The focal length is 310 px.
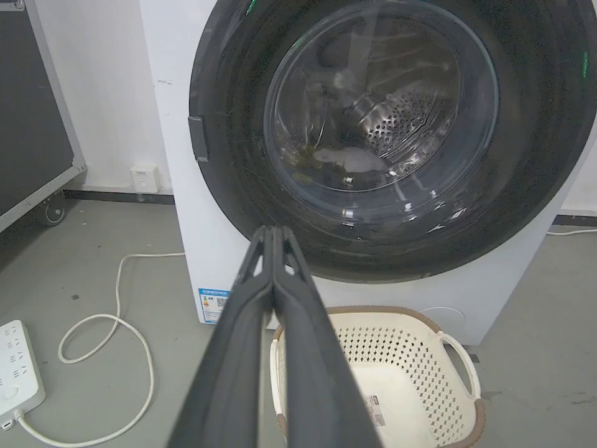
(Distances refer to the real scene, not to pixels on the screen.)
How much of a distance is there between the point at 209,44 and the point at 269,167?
18.1 centimetres

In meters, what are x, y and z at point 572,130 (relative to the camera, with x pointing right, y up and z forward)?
(0.319, 0.109, 0.359)

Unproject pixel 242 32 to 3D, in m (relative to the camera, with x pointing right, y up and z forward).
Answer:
(-0.064, 0.219, 0.335)

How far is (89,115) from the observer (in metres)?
0.98

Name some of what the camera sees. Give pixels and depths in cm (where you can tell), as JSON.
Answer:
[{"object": "cream perforated basket", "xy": [460, 361]}, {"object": "washing machine", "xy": [178, 184], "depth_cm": 47.8}]

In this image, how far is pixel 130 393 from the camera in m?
0.57

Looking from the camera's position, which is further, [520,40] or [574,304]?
[574,304]

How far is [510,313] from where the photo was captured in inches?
30.74

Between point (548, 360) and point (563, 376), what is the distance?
3.7cm

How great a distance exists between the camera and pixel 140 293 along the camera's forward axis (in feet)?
2.56

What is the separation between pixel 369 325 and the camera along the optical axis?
0.60 metres

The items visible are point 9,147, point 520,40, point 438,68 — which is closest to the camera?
point 520,40

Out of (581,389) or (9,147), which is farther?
(9,147)

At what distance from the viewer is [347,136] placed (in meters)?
0.47

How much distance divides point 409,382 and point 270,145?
51.9 centimetres

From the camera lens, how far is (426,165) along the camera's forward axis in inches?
18.85

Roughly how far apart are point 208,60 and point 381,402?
2.089 ft

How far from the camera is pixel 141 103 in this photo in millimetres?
953
